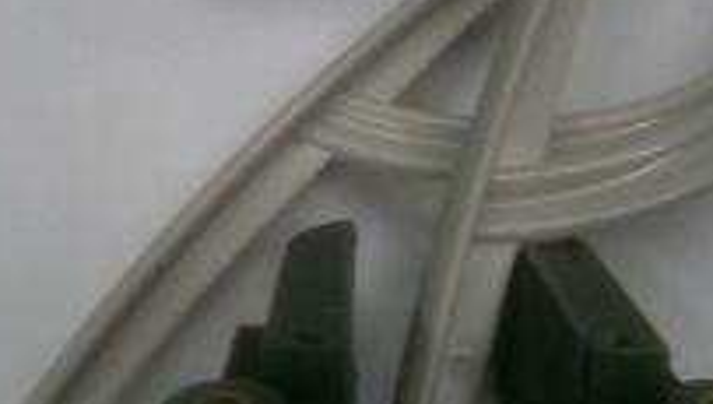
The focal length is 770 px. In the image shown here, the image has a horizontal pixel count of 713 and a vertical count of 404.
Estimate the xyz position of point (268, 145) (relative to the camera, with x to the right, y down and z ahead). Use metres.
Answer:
(-0.012, -0.008, 0.107)

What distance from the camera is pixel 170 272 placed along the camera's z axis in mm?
106

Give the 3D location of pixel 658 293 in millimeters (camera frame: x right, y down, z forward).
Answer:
(44, 13, 110)

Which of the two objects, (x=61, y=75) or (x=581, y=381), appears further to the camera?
(x=61, y=75)

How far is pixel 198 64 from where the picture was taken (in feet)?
0.404

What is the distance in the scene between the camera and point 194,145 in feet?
0.392

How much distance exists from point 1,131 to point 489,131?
0.250 ft

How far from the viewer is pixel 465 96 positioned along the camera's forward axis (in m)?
0.118

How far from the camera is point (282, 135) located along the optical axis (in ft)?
0.354

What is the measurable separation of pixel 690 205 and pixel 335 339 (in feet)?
0.226

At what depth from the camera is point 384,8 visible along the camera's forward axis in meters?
0.125

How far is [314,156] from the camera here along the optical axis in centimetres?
10.9

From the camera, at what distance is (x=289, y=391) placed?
0.069 metres

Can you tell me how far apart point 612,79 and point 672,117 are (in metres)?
0.016

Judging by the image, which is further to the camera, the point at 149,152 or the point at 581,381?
the point at 149,152

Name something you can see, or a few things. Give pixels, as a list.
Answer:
- hanger [461,339]

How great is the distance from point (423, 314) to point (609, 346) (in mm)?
21

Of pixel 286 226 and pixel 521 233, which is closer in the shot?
pixel 521 233
